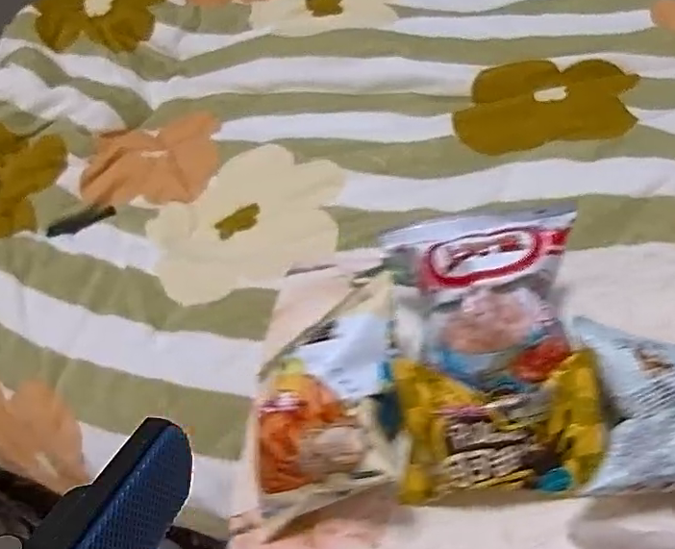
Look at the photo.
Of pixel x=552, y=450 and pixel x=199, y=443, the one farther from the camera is pixel x=199, y=443.
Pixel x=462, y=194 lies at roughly 72 cm from the camera.
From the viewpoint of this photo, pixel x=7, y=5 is 112 cm away.
